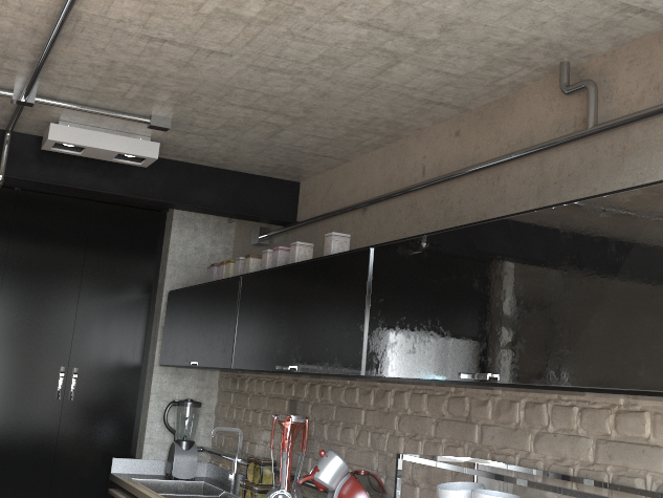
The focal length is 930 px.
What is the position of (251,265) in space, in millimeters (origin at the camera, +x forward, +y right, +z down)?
(4308, -368, 74)

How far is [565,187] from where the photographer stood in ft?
8.99

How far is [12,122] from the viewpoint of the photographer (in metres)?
3.87

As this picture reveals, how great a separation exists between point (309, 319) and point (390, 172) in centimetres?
78

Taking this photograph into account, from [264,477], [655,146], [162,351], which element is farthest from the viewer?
[162,351]

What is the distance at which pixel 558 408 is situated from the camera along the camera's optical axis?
8.71 feet

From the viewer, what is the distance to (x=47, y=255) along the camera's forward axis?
531 cm

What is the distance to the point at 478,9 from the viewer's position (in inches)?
95.0

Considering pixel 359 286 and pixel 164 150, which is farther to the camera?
pixel 164 150

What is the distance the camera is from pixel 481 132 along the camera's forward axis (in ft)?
10.5

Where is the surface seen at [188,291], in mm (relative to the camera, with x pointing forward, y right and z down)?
(4953, -760, 223)

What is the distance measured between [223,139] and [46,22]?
1.32 meters

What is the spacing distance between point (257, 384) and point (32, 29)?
2.53 meters

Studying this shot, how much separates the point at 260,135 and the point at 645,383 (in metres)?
2.37

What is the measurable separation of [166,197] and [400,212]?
1.31m

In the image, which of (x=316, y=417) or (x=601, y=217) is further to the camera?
(x=316, y=417)

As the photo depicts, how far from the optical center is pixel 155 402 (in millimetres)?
5342

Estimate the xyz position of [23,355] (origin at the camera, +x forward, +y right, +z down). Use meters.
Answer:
(5.21, -1.70, 0.59)

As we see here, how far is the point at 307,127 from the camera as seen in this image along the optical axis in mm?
3696

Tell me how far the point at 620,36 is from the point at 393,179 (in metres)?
1.41

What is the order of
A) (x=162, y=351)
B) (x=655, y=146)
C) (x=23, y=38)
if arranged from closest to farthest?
(x=655, y=146) → (x=23, y=38) → (x=162, y=351)

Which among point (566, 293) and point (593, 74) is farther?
point (593, 74)

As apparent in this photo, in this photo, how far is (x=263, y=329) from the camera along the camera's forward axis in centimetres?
382
